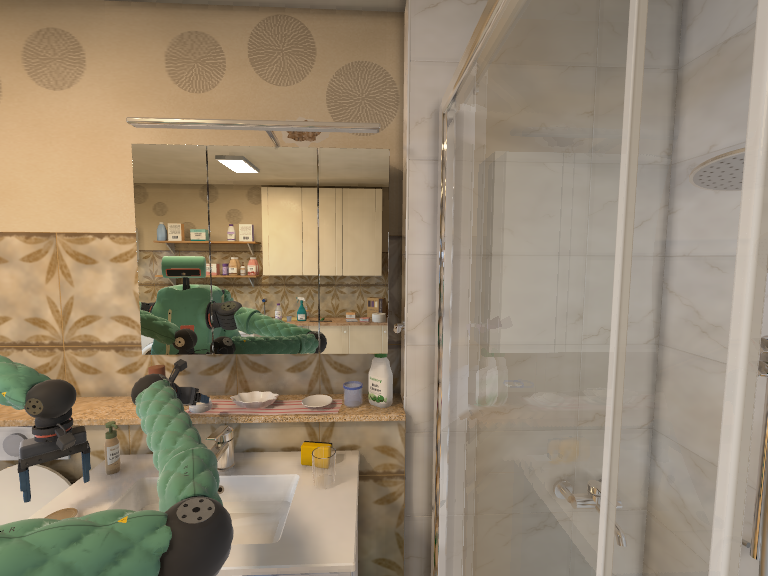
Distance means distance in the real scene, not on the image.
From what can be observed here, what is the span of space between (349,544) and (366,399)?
515 millimetres

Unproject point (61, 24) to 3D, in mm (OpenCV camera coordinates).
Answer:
(-1065, -870, 1173)

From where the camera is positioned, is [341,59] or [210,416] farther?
[341,59]

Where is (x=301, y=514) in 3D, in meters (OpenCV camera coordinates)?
(-0.202, 0.555, 0.870)

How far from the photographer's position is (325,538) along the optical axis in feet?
2.61

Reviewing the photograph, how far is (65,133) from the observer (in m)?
1.20

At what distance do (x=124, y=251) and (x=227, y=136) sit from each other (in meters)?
0.54

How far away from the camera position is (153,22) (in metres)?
1.19

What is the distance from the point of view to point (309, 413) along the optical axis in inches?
45.12

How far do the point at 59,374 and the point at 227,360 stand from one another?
590 mm

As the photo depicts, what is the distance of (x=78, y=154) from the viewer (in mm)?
1208

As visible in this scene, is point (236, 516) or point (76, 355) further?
point (76, 355)

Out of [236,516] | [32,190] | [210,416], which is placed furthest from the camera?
[32,190]

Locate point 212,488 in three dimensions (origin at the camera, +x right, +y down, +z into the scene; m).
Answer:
(-0.282, 0.329, 0.583)

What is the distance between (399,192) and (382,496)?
1.04 meters

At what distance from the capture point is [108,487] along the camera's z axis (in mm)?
967

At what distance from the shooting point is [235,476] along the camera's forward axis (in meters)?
1.02

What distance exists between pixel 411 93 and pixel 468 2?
32.5 centimetres

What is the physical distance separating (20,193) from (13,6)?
60.1 cm

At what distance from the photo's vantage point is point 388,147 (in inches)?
49.34

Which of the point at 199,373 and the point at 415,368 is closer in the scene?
the point at 415,368

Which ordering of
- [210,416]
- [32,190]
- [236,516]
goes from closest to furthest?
[236,516]
[210,416]
[32,190]

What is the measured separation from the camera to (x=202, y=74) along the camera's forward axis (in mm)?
1205
